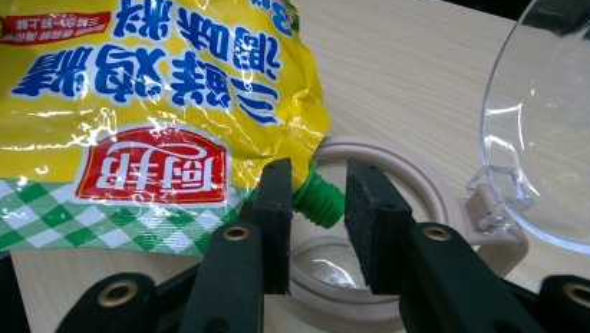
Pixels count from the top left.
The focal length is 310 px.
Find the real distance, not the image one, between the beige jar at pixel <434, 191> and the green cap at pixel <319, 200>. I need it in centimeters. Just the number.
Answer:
4.7
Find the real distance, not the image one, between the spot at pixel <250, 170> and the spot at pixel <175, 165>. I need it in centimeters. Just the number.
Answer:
2.5
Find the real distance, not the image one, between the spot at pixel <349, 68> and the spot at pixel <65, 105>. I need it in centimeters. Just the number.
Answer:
30.5
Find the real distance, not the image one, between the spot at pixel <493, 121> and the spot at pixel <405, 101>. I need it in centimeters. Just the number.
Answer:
21.0
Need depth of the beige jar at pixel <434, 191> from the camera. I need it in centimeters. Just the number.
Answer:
12.1
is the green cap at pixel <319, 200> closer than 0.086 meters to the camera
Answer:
No
